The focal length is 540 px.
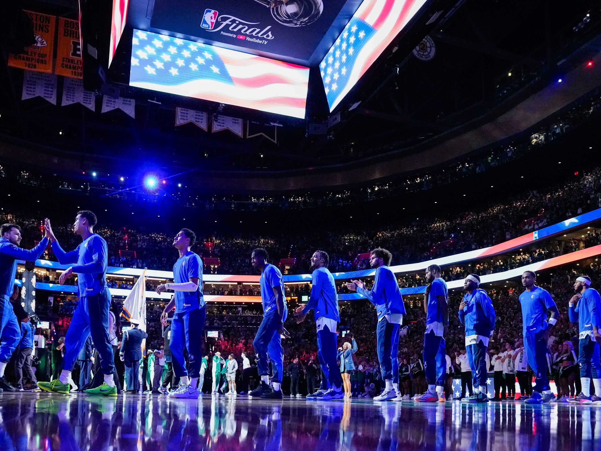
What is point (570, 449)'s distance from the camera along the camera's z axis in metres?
1.55

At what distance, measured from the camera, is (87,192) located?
33.0 m

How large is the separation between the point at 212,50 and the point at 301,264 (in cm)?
2879

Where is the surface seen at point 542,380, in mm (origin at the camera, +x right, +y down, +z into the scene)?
(3366, 2153, 7666)

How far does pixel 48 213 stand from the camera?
36750 mm

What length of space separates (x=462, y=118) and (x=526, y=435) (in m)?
28.4

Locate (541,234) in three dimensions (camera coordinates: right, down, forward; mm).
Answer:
(11834, 418, 26982)

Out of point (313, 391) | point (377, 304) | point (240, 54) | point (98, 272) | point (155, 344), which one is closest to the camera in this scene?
point (98, 272)

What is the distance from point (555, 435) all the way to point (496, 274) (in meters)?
29.3

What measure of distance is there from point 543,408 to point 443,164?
26.0 meters

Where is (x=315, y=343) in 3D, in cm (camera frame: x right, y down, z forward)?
(77, 614, 2845)

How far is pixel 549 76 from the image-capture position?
67.7 feet

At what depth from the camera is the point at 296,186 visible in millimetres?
36910

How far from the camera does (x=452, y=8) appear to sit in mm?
7470

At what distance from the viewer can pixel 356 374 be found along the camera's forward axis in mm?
18488

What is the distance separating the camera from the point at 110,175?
33939 mm

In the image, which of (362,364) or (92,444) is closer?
(92,444)

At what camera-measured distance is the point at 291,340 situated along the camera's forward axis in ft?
103

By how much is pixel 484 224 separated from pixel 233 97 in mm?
25353

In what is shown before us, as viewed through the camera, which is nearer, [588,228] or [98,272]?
[98,272]

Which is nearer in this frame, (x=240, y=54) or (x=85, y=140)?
(x=240, y=54)

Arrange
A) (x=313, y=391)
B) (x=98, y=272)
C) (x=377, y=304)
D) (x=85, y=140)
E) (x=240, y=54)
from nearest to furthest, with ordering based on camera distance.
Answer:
(x=98, y=272) < (x=377, y=304) < (x=240, y=54) < (x=313, y=391) < (x=85, y=140)

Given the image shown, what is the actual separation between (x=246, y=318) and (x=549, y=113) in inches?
839
